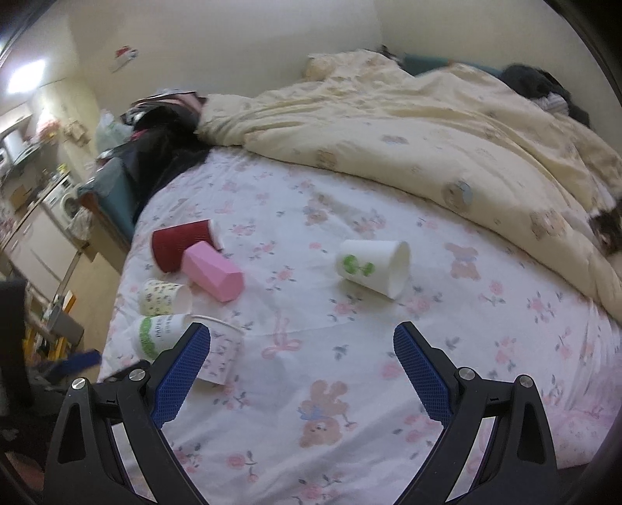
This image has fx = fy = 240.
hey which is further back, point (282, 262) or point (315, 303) I think point (282, 262).
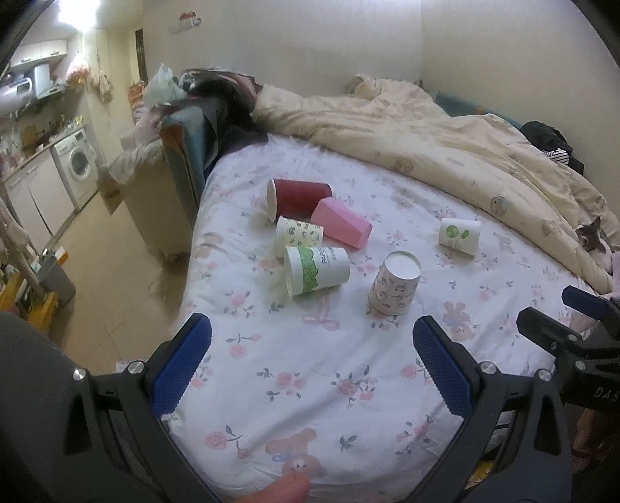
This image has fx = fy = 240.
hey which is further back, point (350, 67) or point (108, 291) I think point (350, 67).
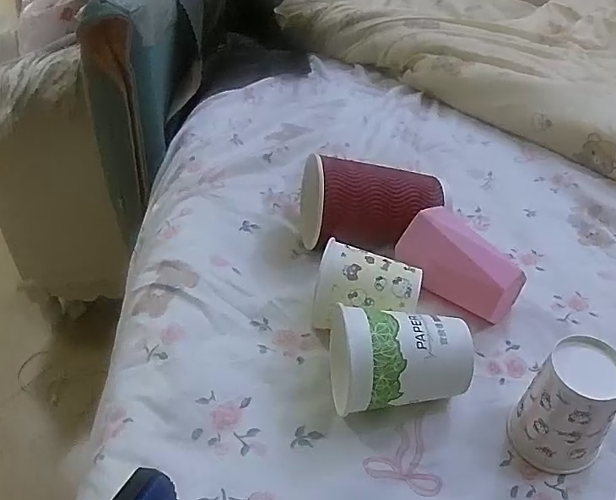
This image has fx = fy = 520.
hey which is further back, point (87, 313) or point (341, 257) I think point (87, 313).
